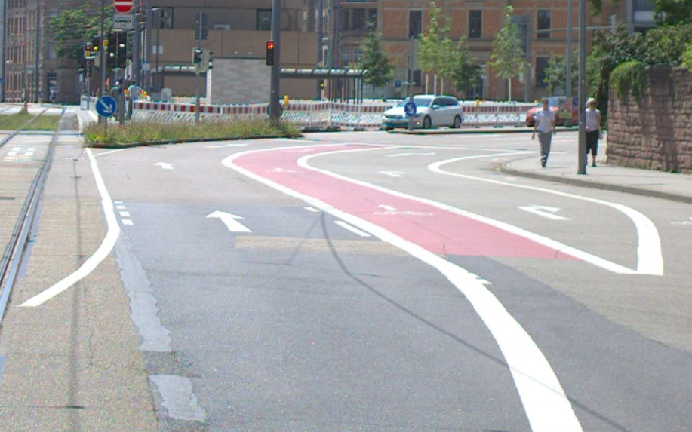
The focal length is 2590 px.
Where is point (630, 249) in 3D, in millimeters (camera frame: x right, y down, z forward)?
(3148, 369, 28903)

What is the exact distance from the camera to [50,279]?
19982 millimetres

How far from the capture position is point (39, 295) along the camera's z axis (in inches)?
720

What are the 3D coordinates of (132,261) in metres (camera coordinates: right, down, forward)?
(-1.85, 0.40, 22.42)

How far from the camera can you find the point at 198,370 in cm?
1411

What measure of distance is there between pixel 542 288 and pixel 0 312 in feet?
21.8

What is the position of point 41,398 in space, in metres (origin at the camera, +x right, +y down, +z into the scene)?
(-1.48, 0.88, 12.51)

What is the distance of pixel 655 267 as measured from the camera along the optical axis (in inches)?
1035

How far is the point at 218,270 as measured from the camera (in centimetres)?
2225

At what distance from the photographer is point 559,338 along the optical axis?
17.9 meters

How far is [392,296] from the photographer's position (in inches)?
812

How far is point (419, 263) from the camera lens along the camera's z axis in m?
24.5

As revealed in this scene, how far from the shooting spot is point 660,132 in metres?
62.2
